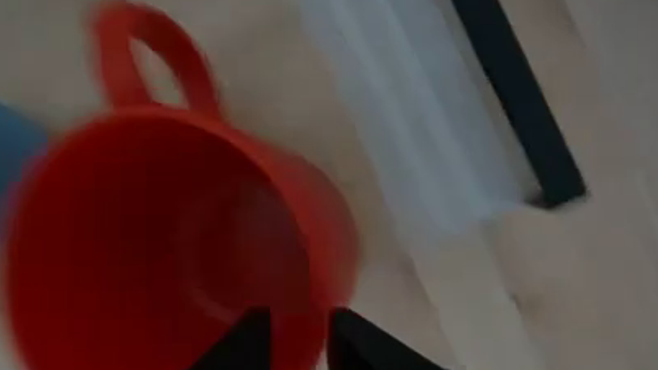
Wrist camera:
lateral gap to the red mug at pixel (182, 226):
3.7 cm to the left
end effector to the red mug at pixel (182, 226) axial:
7.3 cm
